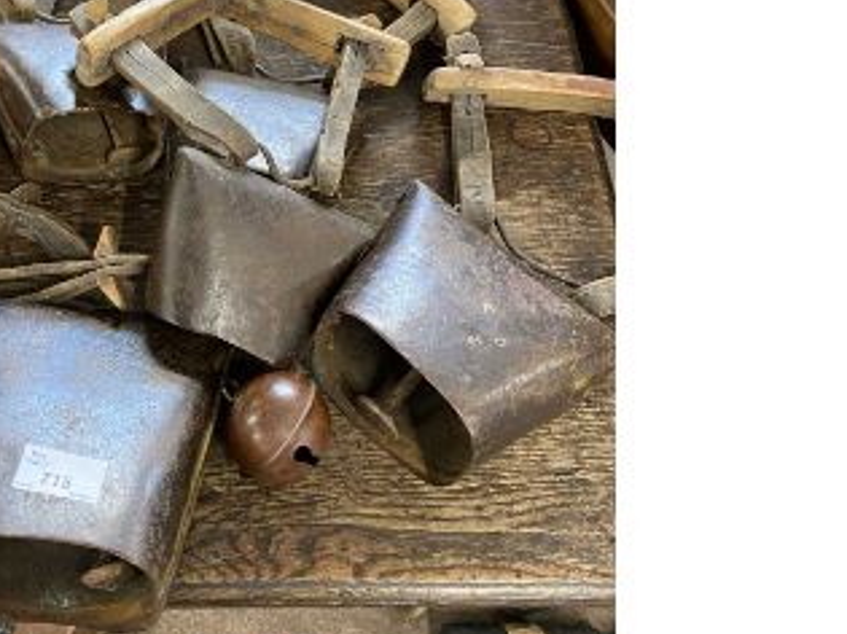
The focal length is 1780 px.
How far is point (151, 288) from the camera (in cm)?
77.8
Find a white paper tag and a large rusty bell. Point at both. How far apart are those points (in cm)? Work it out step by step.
White paper tag: pixel (60, 474), depth ≈ 71.8 cm
Large rusty bell: pixel (278, 428), depth ≈ 76.0 cm
Gap in the image plane ≈ 9.0 cm
Depth gap = 76.0 - 71.8 = 4.2 cm
Total distance = sqrt(gap in the image plane^2 + depth gap^2) = sqrt(9.0^2 + 4.2^2) = 9.9 cm
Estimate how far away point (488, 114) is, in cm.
92.5
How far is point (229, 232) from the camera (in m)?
0.785
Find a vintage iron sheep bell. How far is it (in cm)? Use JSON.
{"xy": [49, 463], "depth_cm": 72.0}
